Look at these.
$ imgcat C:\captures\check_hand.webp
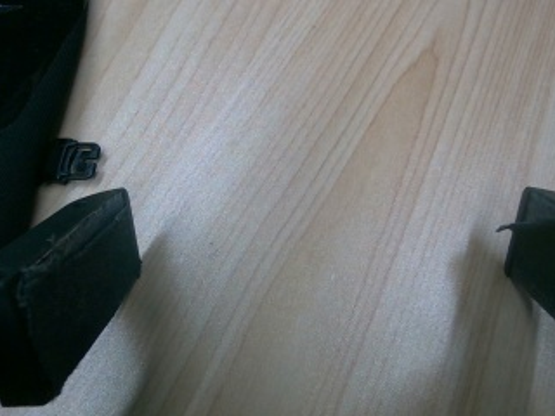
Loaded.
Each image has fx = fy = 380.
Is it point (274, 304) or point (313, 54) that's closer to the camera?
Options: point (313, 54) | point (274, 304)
point (274, 304)
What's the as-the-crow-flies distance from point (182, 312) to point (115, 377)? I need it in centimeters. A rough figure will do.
2 centimetres
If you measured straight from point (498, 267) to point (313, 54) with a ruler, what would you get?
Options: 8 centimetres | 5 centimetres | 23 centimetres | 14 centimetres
8 centimetres
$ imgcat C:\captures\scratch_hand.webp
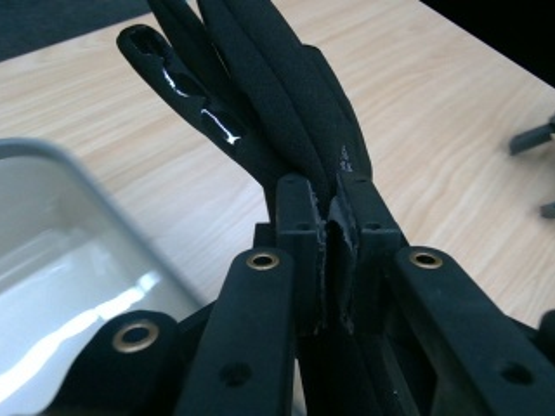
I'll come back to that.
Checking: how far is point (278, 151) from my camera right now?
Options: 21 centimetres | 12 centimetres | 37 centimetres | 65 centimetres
12 centimetres
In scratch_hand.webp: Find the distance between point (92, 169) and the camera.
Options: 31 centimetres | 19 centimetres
31 centimetres
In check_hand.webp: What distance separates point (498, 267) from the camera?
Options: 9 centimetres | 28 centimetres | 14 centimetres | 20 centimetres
9 centimetres
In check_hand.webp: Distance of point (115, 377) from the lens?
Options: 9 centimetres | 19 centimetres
9 centimetres
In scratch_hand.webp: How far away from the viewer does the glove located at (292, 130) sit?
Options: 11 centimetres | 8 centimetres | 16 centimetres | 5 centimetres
11 centimetres
